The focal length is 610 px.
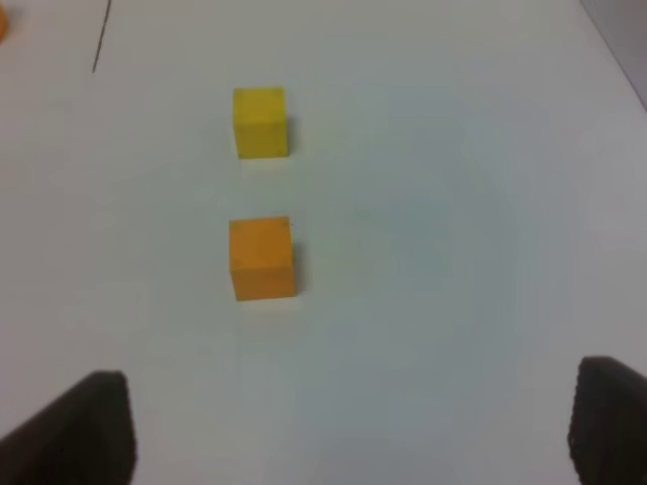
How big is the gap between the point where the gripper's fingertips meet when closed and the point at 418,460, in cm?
25.4

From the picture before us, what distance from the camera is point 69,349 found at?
0.390 metres

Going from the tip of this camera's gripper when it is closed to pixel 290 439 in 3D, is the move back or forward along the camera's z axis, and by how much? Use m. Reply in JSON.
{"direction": "forward", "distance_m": 0.237}

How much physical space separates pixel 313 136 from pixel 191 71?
14.3 cm

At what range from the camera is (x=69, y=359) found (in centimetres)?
38.6

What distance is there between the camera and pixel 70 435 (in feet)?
0.311

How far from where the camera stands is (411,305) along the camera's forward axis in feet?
1.363

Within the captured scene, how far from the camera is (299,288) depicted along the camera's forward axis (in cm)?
42.2

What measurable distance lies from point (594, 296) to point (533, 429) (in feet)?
0.371

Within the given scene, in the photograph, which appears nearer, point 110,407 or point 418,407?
point 110,407

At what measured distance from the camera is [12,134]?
0.512 meters

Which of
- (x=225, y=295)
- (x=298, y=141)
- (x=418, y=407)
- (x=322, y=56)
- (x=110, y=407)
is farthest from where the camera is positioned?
(x=322, y=56)

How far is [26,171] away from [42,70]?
0.131 metres

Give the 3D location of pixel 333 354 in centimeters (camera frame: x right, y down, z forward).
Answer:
(0.5, 7.1, 39.1)

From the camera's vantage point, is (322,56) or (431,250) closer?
(431,250)

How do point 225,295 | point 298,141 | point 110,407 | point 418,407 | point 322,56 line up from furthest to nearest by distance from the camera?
point 322,56 > point 298,141 > point 225,295 > point 418,407 > point 110,407

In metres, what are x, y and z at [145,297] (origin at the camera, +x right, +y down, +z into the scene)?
(-0.121, 0.036, 0.415)

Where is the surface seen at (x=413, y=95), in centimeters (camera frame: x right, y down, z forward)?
(7.9, -13.3, 55.6)

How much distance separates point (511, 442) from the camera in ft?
1.177

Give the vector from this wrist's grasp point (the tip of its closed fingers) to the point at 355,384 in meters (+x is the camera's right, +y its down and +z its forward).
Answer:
(0.016, 0.057, 0.259)

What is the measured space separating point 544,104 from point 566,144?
5.3cm

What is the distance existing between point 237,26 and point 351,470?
0.449 metres

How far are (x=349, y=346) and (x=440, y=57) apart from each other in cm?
32.8

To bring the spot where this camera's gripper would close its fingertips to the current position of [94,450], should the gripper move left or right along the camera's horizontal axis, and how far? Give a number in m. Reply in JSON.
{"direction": "left", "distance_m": 0.041}

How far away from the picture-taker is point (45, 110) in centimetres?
53.2

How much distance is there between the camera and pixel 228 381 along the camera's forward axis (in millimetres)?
379

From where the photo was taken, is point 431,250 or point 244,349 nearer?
point 244,349
